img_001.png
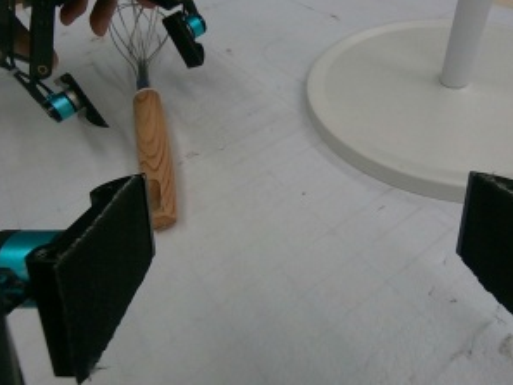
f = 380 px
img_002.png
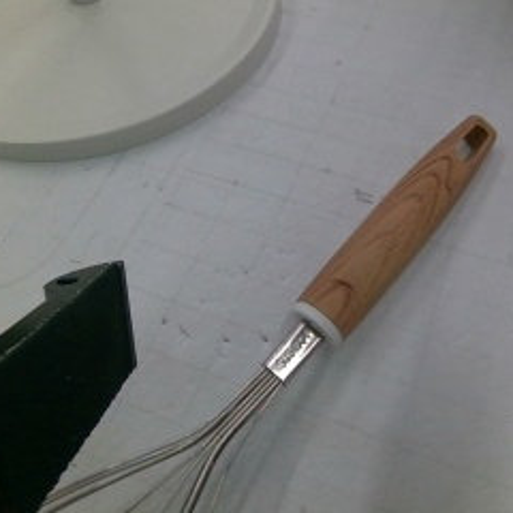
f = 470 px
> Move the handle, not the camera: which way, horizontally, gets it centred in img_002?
left
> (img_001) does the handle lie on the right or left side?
left
